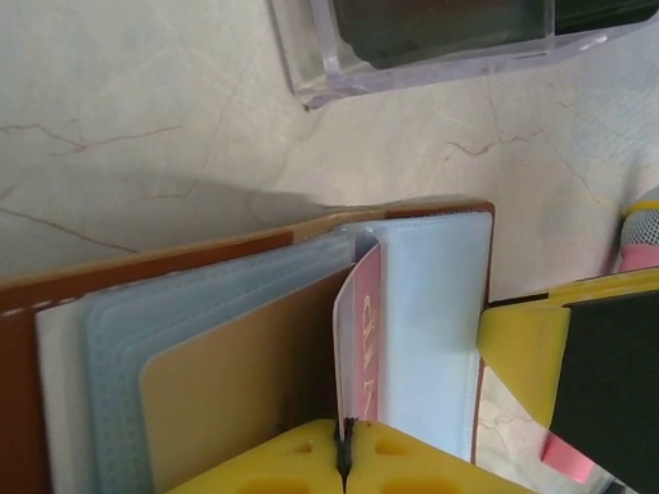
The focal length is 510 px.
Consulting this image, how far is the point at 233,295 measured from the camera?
3.38 inches

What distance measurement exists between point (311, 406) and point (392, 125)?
71 millimetres

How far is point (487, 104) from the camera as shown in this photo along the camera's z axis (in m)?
0.161

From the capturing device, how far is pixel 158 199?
8.7 cm

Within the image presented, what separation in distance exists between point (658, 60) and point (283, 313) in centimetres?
31.5

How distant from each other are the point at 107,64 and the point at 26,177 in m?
0.021

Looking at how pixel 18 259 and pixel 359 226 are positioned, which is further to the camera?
pixel 359 226

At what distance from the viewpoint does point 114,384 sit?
7.0 cm

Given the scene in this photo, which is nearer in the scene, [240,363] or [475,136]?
[240,363]

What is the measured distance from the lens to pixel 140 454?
74mm

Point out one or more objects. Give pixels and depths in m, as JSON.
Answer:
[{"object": "red credit card", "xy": [364, 336], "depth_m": 0.111}]

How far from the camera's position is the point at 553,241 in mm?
222

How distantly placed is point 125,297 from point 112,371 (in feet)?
0.034

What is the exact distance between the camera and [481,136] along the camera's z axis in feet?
0.531

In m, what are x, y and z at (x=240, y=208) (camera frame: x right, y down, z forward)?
(-0.017, -0.007, 0.099)

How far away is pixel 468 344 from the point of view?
0.164 m

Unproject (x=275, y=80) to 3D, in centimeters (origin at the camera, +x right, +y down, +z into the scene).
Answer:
(-1.1, -3.3, 10.0)

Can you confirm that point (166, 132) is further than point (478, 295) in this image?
No
